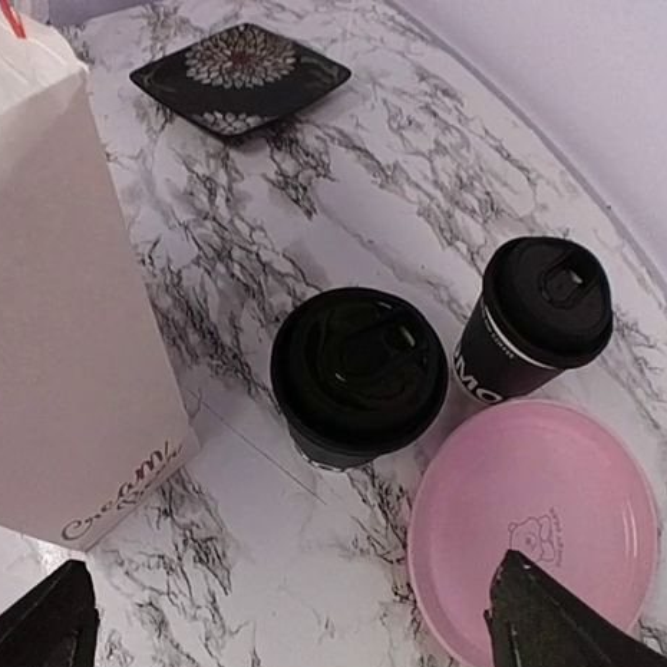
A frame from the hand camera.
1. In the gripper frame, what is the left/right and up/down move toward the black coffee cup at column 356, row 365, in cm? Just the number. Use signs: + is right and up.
(3, -2)
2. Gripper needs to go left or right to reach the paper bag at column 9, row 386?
left
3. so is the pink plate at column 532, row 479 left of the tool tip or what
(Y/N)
N.
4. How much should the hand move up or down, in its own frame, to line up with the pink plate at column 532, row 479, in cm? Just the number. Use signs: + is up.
-14
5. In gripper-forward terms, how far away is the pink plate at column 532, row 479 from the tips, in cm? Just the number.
18
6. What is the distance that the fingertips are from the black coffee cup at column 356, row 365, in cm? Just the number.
14
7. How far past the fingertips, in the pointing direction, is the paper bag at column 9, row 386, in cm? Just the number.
7
